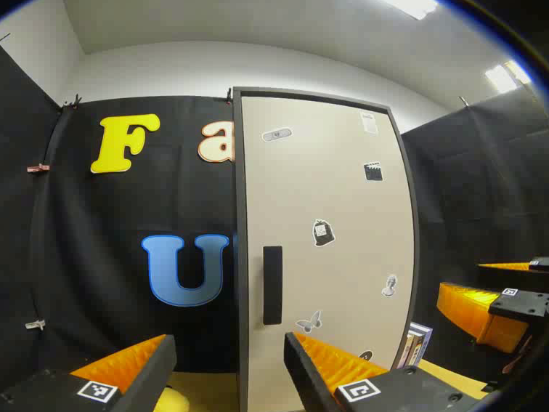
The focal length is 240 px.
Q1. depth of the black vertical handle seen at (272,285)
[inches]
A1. 13.3

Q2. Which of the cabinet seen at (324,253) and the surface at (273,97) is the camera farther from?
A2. surface at (273,97)

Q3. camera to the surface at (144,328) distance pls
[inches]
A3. 25.4

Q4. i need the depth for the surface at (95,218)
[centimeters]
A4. 67.7

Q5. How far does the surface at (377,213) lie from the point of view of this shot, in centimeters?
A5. 42.8

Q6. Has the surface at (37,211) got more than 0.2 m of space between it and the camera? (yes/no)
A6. yes

